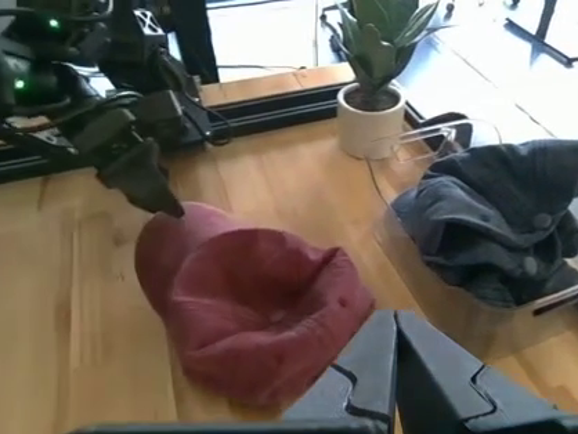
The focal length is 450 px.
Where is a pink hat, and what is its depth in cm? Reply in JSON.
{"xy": [260, 299], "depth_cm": 42.8}
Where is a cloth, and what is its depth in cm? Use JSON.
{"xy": [491, 225], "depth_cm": 38.3}
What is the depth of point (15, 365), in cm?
41.8
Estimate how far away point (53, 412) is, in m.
0.388
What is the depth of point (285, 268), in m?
0.425
